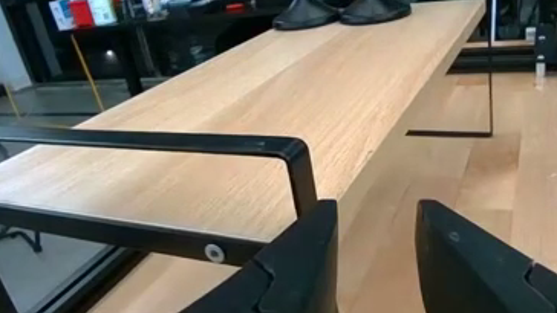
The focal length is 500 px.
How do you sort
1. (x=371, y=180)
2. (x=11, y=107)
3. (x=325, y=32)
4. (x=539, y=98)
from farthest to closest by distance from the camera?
(x=11, y=107) > (x=539, y=98) > (x=325, y=32) > (x=371, y=180)

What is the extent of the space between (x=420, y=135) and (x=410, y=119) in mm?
327

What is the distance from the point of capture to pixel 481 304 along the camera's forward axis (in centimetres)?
6.9

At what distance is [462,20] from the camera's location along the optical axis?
1.283 feet

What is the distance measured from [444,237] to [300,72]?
0.263 meters

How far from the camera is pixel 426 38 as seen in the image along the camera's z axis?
1.182 feet

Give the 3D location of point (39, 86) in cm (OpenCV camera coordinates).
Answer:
(-220.8, -66.3, 481.6)

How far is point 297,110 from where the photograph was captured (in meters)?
0.269

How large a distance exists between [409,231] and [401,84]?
0.162 meters

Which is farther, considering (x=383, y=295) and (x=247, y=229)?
(x=383, y=295)

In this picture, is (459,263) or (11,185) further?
(11,185)

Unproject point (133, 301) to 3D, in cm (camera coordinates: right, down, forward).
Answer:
(-10.8, 10.9, 39.2)

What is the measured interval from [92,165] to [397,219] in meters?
0.256

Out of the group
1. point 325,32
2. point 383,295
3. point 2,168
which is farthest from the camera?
point 325,32

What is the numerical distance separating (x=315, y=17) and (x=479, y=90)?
0.295 m

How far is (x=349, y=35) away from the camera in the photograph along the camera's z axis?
406 mm

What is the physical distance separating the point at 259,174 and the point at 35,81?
5002 mm

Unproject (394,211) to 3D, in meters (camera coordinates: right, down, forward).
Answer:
(0.102, 0.048, 0.426)

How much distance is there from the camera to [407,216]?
0.418 m

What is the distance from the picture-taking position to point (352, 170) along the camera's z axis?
0.637 feet

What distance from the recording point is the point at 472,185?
438 mm

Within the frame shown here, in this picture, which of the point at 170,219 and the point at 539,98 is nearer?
the point at 170,219

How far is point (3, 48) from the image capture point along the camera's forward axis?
4.503m
